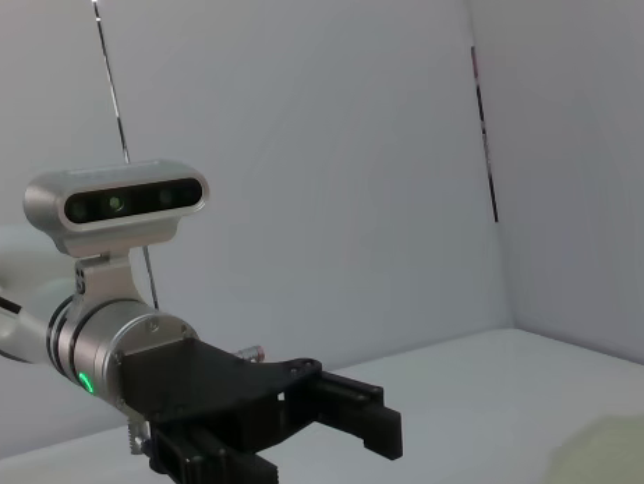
(1) From this vantage point, how far off is pixel x=389, y=67?
Solution: 94.1 centimetres or so.
(2) distance from camera to pixel x=441, y=166?
Solution: I'd estimate 97.0 centimetres.
(3) How far from the camera would you say pixel x=477, y=31 is?
Solution: 95.3 centimetres or so.
(4) Work out how far pixel x=7, y=183 is from pixel x=389, y=67.
Solution: Around 42.3 centimetres.
(5) What's the distance to pixel x=308, y=123 from the camera position?
Solution: Around 92.1 centimetres.
(6) the camera and pixel x=50, y=159 more than 170 centimetres apart? Return a boolean.
Solution: false
